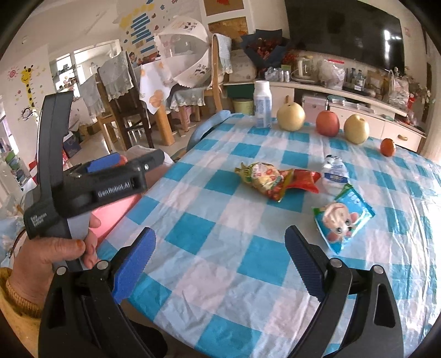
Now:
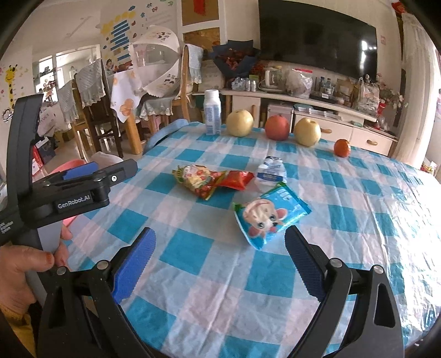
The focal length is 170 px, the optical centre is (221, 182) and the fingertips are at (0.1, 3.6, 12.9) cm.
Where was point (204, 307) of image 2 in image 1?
[290, 318]
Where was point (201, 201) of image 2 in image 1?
[273, 203]
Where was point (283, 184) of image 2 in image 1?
[350, 186]
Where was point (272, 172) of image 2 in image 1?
[337, 172]
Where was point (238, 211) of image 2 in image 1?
[317, 216]
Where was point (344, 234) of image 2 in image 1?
[398, 237]
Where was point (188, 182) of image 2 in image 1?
[258, 183]
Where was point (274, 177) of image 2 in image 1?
[340, 178]
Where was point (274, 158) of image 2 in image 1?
[335, 157]
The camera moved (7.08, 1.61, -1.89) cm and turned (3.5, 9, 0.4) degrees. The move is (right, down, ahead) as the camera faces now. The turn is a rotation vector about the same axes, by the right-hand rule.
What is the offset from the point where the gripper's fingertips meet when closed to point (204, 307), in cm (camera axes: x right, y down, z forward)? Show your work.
Same point in image 1: (290, 318)
Lens distortion: too large to triangulate
Depth by eye ~ 14.4 cm
Right of the camera ~ -1.8 cm
Down from the camera ~ 13.3 cm
Offset = (right, down, depth) - fingertips = (-1.8, 13.3, 14.4) - (0.1, 3.6, 12.9) = (-1.9, 9.7, 1.5) cm
Between the fingers? no
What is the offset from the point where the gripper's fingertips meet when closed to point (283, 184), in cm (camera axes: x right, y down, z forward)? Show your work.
Same point in image 1: (350, 186)
Lens distortion: too large to triangulate
Depth by eye ~ 26.3 cm
Right of the camera ~ 10.0 cm
Down from the camera ~ 0.4 cm
Offset = (right, down, depth) - fingertips = (10.0, 0.4, 26.3) - (0.1, 3.6, 12.9) = (9.9, -3.2, 13.4) cm
Between the fingers? no
